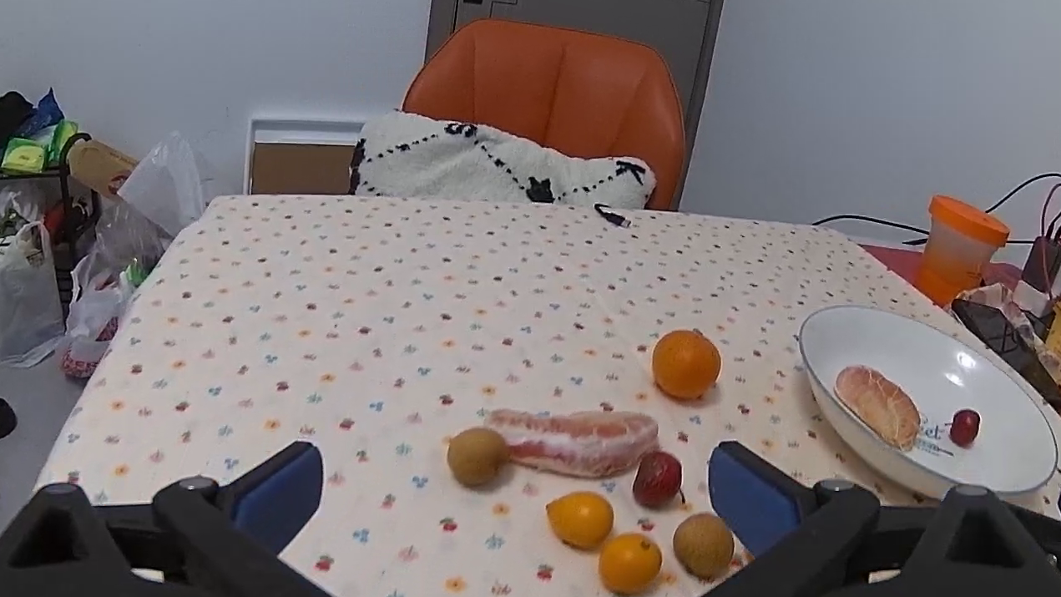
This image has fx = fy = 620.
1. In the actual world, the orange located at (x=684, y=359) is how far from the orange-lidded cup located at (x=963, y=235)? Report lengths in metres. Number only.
0.430
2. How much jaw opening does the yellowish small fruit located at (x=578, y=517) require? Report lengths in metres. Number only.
0.026
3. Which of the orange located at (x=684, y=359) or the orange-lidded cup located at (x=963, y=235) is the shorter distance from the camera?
orange
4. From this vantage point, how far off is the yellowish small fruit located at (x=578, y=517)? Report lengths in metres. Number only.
0.245
